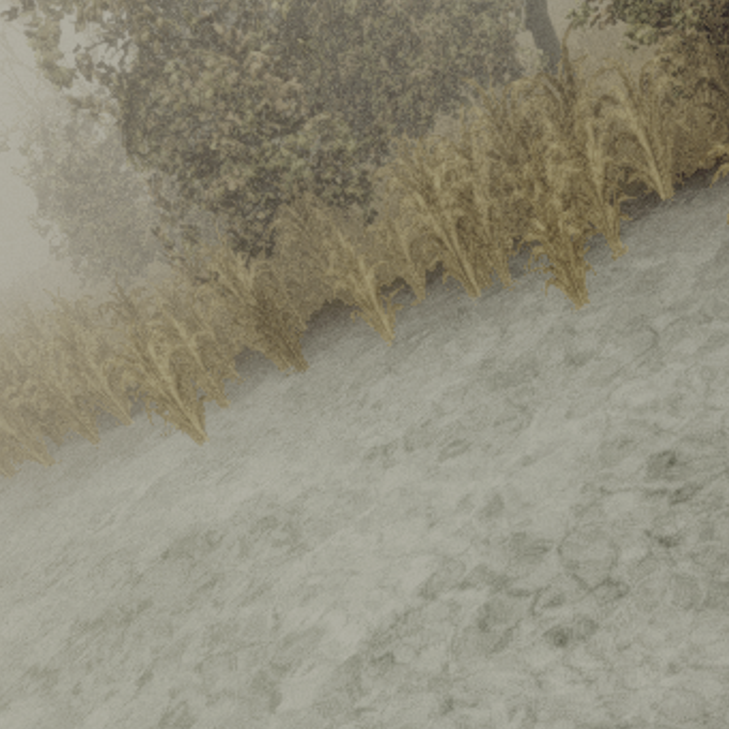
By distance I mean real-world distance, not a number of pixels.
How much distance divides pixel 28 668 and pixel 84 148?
13.8 metres

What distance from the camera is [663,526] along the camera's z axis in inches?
175

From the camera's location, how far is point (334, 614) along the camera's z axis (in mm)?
5217

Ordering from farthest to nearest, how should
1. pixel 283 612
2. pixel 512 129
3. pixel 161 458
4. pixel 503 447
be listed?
pixel 161 458 > pixel 512 129 > pixel 503 447 > pixel 283 612

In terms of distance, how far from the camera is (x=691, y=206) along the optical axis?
7985 mm

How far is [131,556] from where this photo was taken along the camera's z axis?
25.0 feet

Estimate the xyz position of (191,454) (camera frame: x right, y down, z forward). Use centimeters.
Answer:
(-240, 127, 921)

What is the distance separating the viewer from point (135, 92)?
10.2 meters

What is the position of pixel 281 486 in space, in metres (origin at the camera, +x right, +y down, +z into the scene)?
(-0.92, 1.36, 7.32)

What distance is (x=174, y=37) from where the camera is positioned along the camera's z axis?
10534mm

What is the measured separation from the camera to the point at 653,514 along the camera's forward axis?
4.58 metres

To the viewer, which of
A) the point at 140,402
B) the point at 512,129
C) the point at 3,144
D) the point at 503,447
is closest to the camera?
the point at 503,447

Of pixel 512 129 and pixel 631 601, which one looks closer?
pixel 631 601

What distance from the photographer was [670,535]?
4.37m

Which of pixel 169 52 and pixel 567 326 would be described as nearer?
pixel 567 326

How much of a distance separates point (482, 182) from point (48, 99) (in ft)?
61.7

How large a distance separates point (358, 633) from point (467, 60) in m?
10.9

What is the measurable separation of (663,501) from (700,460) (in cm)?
42

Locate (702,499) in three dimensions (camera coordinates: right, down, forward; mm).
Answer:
(2186, 901, 4499)

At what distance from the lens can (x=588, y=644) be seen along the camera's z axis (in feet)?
13.0

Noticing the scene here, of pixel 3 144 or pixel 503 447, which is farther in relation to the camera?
pixel 3 144

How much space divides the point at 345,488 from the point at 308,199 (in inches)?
199

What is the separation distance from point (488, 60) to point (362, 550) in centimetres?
1019
